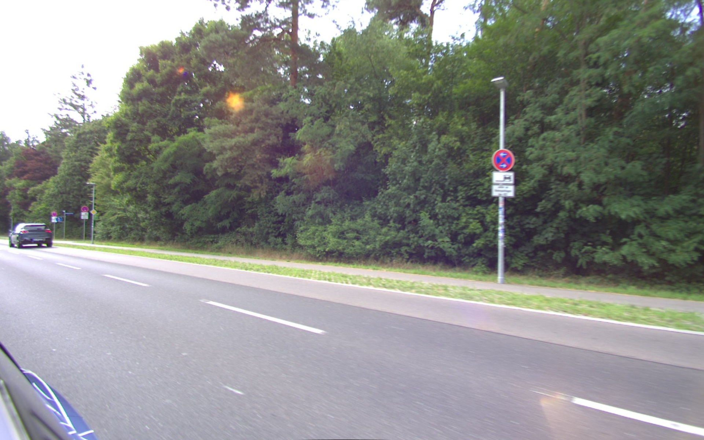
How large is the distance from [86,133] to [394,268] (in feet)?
160

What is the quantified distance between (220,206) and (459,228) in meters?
16.2

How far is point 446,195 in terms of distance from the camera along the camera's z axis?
47.7 ft

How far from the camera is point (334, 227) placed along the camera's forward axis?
630 inches

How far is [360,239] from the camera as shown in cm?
1785

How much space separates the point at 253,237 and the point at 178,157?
8.19 meters

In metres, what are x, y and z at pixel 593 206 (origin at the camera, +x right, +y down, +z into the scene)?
(7.00, -0.35, 10.36)

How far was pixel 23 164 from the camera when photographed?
6006cm

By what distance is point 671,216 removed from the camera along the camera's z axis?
993cm

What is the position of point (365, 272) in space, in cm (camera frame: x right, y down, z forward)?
(60, 173, 1199)

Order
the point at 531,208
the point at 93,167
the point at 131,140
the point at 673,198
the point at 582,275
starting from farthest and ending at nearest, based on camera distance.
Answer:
the point at 93,167
the point at 131,140
the point at 582,275
the point at 531,208
the point at 673,198

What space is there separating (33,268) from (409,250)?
14.0 metres

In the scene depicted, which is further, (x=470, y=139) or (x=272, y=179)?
(x=272, y=179)

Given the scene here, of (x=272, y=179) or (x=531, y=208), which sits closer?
(x=531, y=208)

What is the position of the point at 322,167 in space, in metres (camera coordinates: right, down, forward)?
(-1.11, -2.35, 17.14)

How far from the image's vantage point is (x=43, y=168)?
55727 mm

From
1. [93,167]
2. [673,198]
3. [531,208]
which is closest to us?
[673,198]

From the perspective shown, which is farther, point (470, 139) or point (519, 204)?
point (470, 139)

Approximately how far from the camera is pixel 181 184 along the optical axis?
26512 millimetres

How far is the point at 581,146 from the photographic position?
10.3 meters

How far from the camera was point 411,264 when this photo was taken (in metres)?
14.5

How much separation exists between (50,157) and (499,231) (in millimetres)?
67035

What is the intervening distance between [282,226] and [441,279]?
465 inches
